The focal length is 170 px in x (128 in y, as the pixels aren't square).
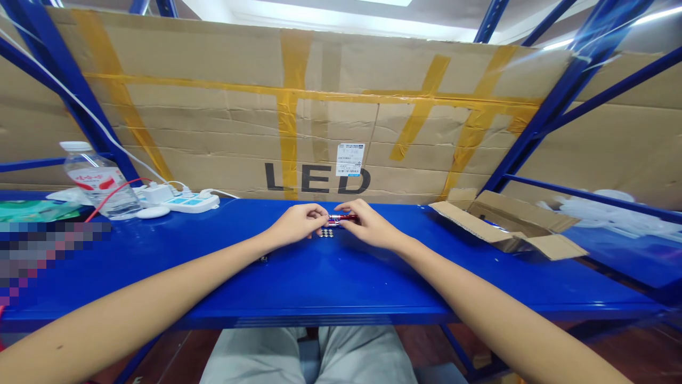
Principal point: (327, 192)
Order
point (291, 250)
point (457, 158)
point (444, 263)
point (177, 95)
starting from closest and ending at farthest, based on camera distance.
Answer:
1. point (444, 263)
2. point (291, 250)
3. point (177, 95)
4. point (457, 158)

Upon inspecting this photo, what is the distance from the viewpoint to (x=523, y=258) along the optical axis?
14.07 inches

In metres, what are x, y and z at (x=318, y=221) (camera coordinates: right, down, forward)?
(-0.016, 0.070, 0.303)

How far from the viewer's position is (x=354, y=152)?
485mm

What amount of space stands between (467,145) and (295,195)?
559 mm

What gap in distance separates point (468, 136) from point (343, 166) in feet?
1.195

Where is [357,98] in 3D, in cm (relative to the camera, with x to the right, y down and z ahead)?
(7.4, -30.7, 41.4)

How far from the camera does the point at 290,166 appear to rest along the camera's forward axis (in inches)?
20.17

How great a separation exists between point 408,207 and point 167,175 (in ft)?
2.643

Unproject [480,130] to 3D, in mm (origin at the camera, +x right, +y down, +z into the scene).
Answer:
(425, -228, 466)

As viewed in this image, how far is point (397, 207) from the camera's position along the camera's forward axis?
25.26 inches

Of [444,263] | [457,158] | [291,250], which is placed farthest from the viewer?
[457,158]

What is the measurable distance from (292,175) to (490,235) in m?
0.528

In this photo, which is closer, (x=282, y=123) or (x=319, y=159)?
(x=282, y=123)

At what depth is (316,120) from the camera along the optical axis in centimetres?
43.3

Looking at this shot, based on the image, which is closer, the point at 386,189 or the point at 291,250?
the point at 291,250

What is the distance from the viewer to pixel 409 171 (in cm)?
53.2

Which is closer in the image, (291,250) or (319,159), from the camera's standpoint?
(291,250)

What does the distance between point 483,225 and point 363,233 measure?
32.4 cm

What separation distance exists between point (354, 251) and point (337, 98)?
1.564ft

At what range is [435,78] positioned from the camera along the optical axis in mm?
404

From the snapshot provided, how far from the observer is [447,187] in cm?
57.4

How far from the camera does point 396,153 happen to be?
19.23 inches
